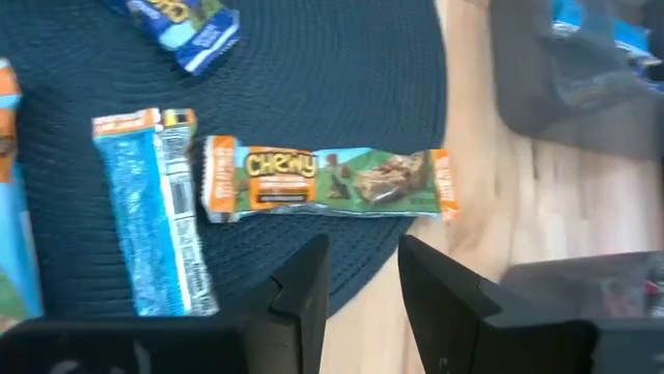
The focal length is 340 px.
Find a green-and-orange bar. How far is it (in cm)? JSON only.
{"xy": [327, 182], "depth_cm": 16.5}
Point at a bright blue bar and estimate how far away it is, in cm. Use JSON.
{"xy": [156, 224], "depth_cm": 13.4}
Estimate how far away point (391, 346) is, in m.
0.176
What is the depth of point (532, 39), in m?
0.217
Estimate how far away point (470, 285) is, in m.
0.071
